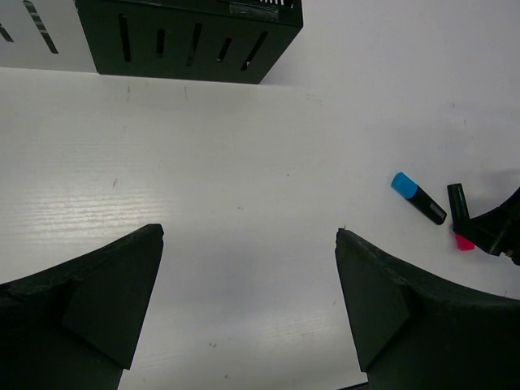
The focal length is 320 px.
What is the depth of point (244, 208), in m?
0.39
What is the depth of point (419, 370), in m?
0.07
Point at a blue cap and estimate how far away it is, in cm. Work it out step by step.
Position in the image: (403, 184)
Opposite edges: (394, 177), (414, 194)
Span in pixels = √((414 − 394)² + (194 − 177)²) = 26 px
Real span ≈ 3.8 cm
Distance = focal length × real span ÷ span in pixels = 320 × 3.8 ÷ 26 = 46.8 cm
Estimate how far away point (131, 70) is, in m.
0.34
